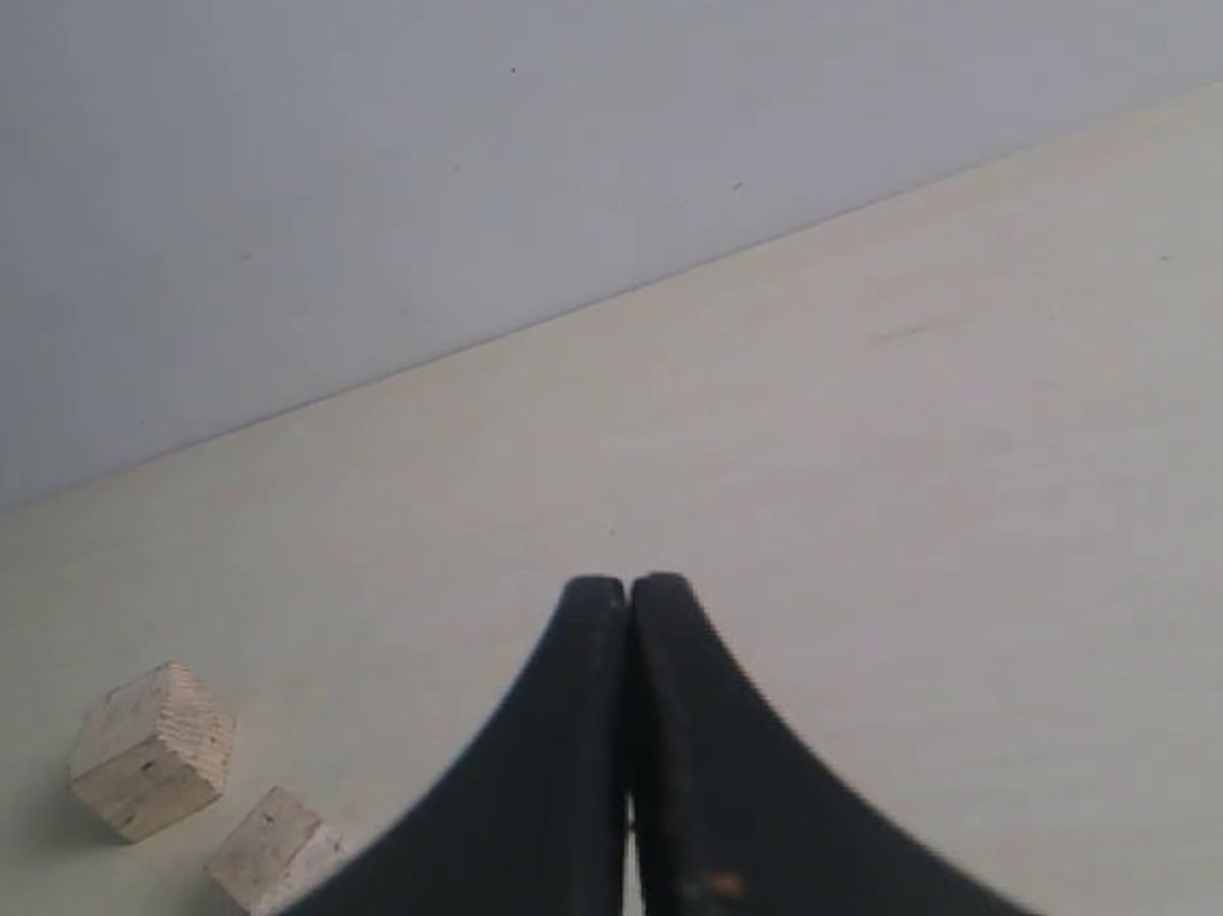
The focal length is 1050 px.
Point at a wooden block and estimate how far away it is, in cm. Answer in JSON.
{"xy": [153, 749], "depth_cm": 47.0}
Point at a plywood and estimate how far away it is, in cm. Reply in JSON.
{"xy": [958, 442], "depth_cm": 45.4}
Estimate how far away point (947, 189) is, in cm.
61.5
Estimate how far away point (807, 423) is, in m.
0.51
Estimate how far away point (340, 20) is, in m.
0.60
